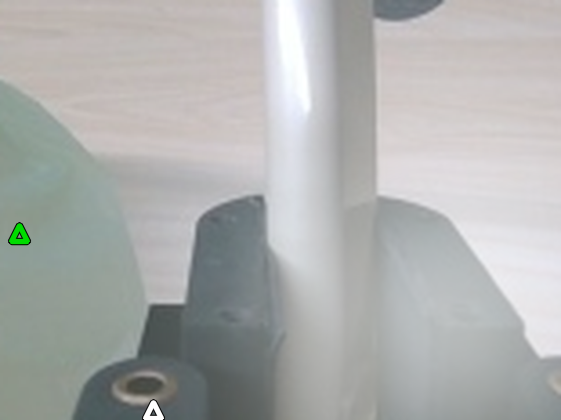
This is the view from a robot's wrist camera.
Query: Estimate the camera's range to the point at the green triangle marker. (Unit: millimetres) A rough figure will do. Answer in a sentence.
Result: Seen from the camera, the point at the green triangle marker lies at a depth of 244 mm.
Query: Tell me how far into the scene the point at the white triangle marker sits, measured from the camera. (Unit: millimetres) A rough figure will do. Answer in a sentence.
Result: The photo places the point at the white triangle marker at a depth of 67 mm.
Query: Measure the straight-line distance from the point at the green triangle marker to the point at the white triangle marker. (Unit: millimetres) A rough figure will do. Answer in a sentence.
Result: The Euclidean distance from the point at the green triangle marker to the point at the white triangle marker measures 190 mm.
